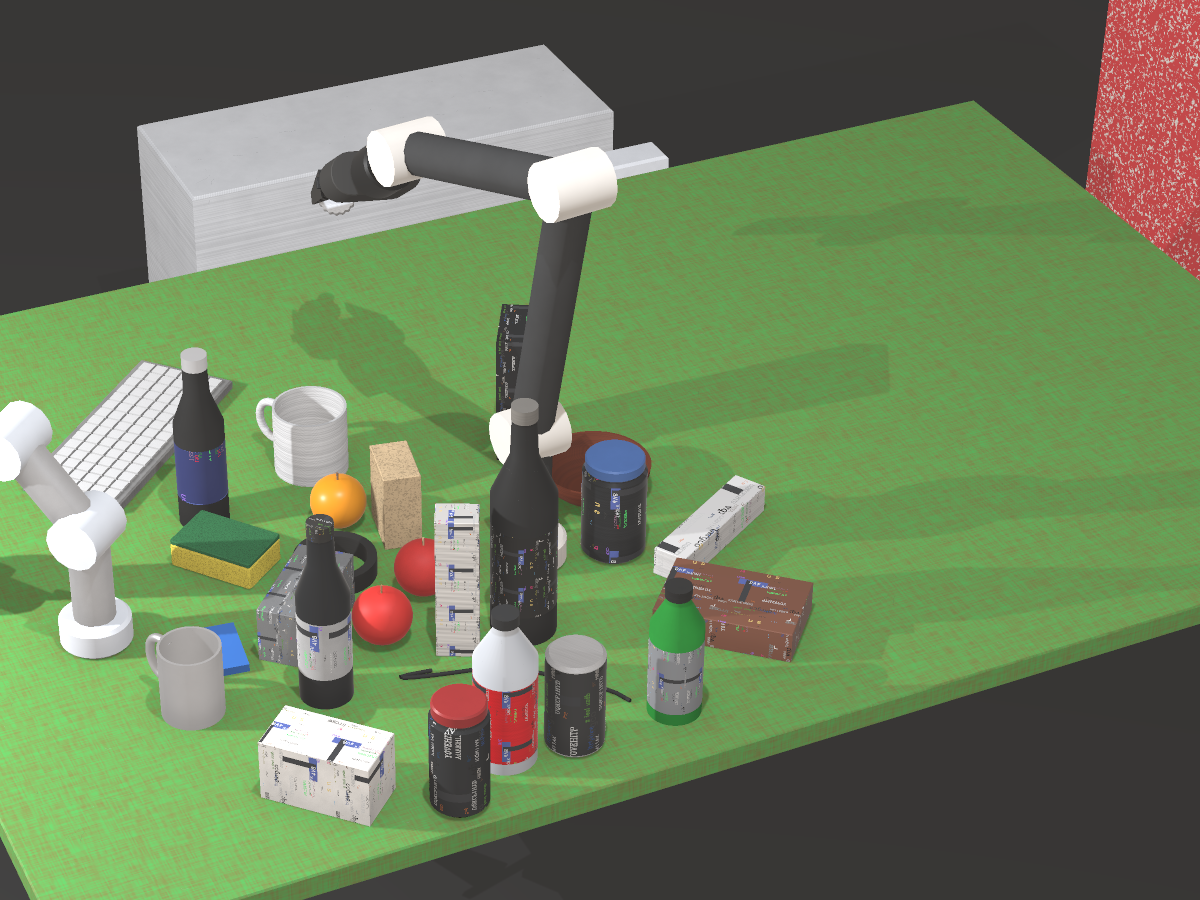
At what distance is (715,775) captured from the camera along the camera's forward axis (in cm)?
448.0

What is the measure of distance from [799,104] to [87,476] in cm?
296.6

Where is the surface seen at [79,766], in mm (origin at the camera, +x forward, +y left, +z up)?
(3191, 556, -338)

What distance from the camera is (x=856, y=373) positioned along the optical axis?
3.866 metres

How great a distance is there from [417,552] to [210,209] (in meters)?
1.364

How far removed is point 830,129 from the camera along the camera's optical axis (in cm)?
619.4

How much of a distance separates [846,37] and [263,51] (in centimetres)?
127.1

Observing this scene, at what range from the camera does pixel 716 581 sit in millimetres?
3421

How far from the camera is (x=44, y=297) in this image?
18.319ft

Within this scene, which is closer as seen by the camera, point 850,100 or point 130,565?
point 130,565

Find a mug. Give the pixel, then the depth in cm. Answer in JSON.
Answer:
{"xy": [307, 433], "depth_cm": 358.8}

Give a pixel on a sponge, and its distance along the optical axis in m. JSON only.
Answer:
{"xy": [225, 549], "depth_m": 3.460}

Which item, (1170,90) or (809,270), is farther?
(1170,90)

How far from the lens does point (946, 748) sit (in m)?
4.542

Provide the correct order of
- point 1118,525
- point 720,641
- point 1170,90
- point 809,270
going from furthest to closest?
point 1170,90
point 809,270
point 1118,525
point 720,641

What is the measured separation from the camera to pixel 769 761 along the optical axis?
177.51 inches

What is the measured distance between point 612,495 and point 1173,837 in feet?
4.425

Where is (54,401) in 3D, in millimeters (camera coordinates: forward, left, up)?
(3778, 689, 61)

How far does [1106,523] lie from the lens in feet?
11.805
